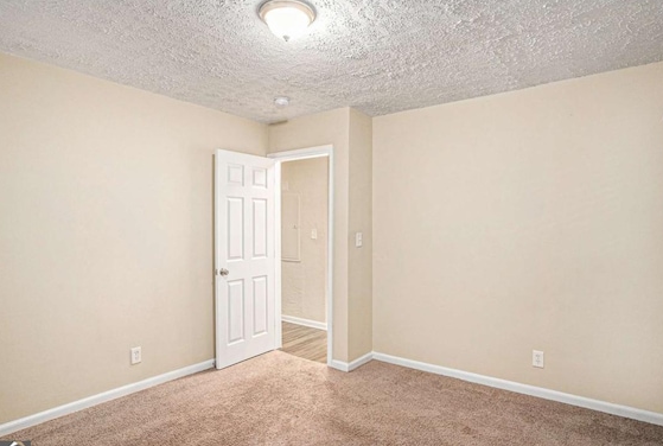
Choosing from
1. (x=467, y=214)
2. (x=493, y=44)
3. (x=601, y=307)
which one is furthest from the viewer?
(x=467, y=214)

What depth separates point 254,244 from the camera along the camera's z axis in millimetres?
4113

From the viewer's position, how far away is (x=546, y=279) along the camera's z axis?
10.2 ft

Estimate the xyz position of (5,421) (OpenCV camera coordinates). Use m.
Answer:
(-2.07, 1.26, 2.59)

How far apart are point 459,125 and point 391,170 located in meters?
0.77

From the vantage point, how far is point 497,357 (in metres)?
3.34

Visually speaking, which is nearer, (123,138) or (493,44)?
(493,44)

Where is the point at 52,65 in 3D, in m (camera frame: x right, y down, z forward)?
(-1.93, -1.09, 2.73)

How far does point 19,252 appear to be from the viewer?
103 inches

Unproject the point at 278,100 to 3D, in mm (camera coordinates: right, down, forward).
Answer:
(-465, -1074, 3443)

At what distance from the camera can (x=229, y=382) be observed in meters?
3.47

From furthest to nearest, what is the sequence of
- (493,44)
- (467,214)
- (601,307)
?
(467,214) > (601,307) > (493,44)

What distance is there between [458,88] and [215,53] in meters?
1.88

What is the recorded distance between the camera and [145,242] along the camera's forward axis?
10.9 feet

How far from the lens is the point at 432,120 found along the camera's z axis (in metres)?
3.65

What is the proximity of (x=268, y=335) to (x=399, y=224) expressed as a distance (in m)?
1.82

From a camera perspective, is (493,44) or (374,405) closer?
(493,44)

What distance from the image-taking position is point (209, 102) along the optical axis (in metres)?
3.57

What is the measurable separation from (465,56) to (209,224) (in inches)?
104

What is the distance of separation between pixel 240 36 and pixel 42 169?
5.49 feet

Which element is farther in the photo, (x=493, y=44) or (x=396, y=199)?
(x=396, y=199)

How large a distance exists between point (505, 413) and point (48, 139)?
3.75m

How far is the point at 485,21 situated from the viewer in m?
2.09
